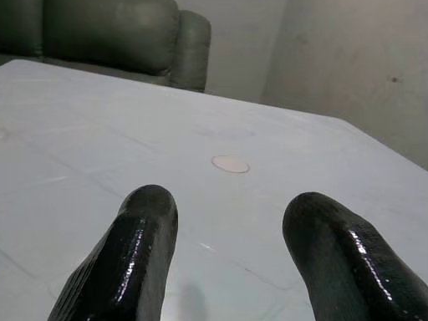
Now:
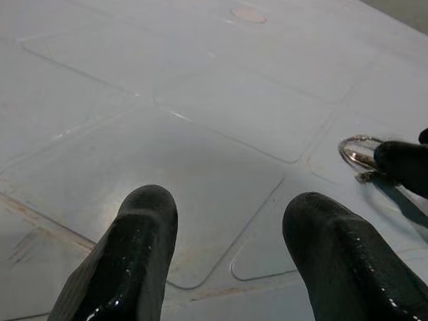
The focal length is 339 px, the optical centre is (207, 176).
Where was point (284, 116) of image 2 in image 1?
[202, 303]
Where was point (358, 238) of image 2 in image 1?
on the gripper
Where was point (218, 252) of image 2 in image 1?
out of view
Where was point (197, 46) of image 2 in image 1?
hidden
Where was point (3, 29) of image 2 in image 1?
out of view
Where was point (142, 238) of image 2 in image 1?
on the gripper
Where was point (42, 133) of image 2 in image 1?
out of view
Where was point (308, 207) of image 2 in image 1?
on the gripper
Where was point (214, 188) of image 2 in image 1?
out of view
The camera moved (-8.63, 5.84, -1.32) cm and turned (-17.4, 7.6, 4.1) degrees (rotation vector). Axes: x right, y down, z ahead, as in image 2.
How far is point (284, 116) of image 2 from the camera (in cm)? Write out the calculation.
Match in image 1: (202, 303)
Lens distortion: small
With the camera's turn undone = (202, 303) rotated by (17.4, -7.6, -4.1) degrees = (163, 197)
Disparity in x = 163 − 284 = -121 px
Pixels from centre = 163 − 207 = -44 px
Depth = (focal length × move right − pixels from centre × move ahead) ÷ disparity = (339 × (-8.63) − (-44) × (-1.32)) ÷ (-121) = (-2925.57 − 58.08) ÷ (-121) = -2983.65 ÷ (-121) = 24.7 cm
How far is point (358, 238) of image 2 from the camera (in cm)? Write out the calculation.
Match in image 1: it moves with the camera, so can't triangulate
Estimated depth ≈ 7.1 cm
